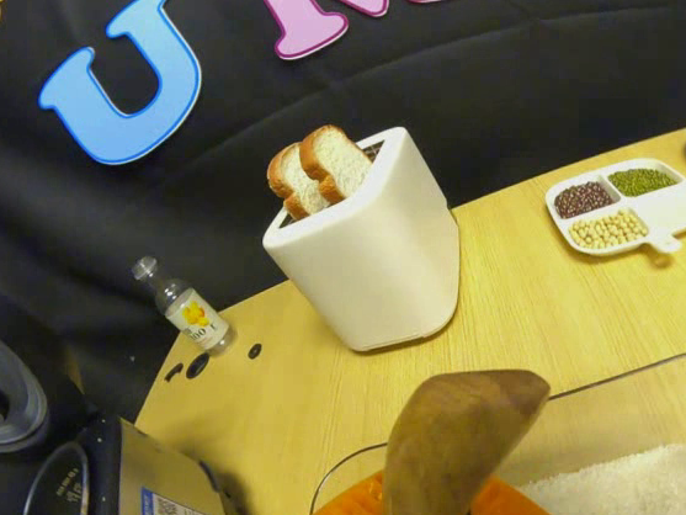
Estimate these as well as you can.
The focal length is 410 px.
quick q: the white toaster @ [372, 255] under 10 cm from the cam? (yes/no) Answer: no
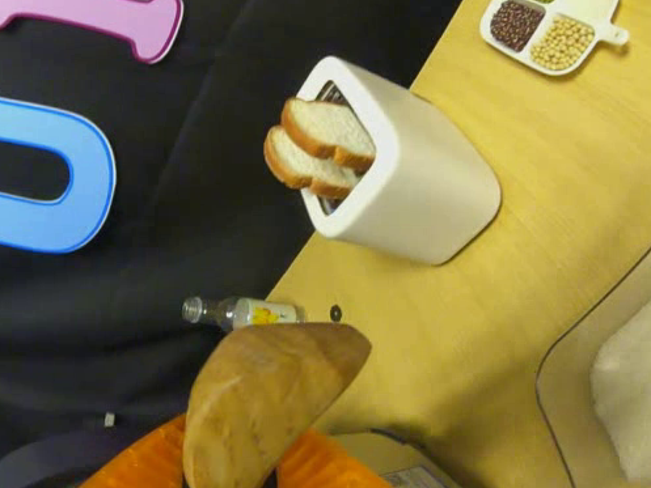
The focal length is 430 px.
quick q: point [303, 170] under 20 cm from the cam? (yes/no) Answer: no
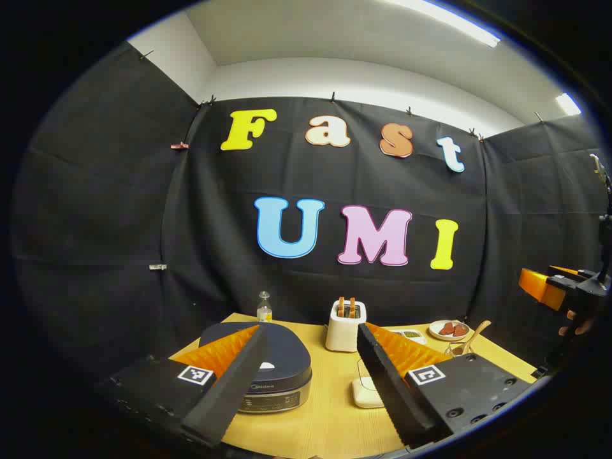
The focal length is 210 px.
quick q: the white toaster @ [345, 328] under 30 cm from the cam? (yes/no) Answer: no
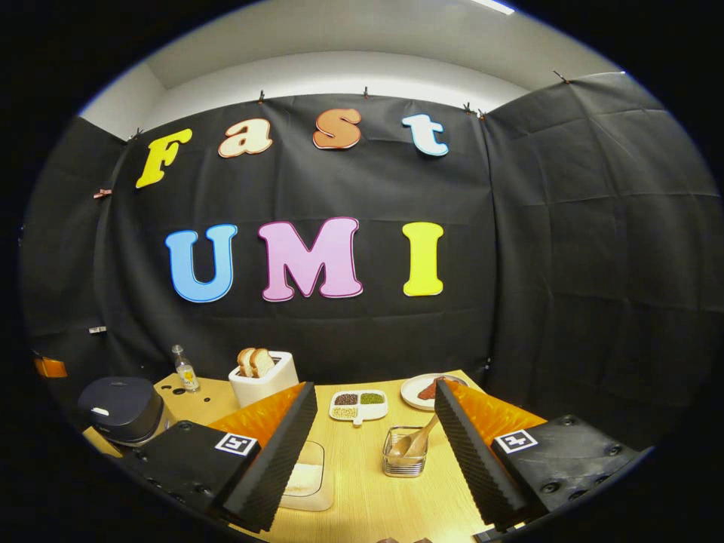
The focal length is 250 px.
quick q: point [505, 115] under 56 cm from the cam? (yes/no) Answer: no
